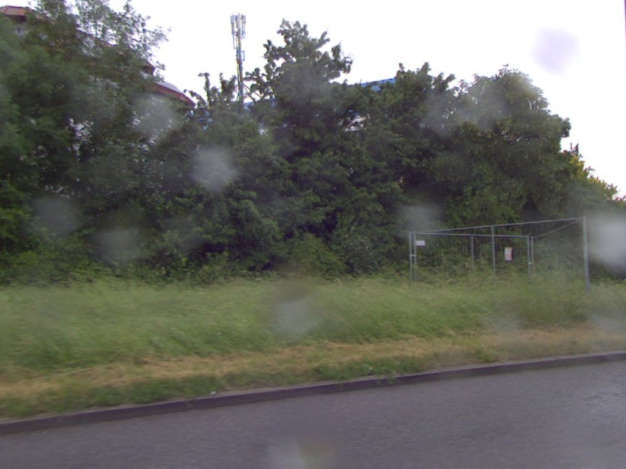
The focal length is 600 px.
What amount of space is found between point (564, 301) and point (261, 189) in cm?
1424

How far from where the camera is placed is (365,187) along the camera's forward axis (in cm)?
2523

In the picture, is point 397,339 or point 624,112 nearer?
point 397,339

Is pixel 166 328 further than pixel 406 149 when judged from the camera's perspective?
No

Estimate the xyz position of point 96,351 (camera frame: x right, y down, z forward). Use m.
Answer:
(-2.27, 1.18, 6.21)

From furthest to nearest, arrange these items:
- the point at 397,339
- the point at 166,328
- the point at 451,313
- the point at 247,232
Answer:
the point at 247,232 > the point at 451,313 > the point at 397,339 > the point at 166,328

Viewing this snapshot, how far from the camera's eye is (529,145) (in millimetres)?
25885

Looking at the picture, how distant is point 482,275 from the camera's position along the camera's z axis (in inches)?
480

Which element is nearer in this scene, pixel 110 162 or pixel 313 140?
pixel 110 162

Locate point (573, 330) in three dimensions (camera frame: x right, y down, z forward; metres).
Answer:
(3.92, 1.39, 9.22)

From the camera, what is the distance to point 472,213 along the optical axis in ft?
82.7

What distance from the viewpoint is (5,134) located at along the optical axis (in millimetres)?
16617

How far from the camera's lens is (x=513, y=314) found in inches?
384

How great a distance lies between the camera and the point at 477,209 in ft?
84.5

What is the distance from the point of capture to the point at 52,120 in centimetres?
1873

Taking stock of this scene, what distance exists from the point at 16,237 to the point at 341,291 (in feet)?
40.1

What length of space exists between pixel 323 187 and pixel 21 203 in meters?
11.4

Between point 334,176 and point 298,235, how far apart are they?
2.72 meters

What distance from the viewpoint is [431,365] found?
7039 mm

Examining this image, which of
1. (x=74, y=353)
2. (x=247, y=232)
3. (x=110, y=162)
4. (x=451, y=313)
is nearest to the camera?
(x=74, y=353)

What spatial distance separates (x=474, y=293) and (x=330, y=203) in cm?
1369

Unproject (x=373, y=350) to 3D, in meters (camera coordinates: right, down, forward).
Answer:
(0.71, 1.33, 7.13)

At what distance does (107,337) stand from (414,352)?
354 centimetres
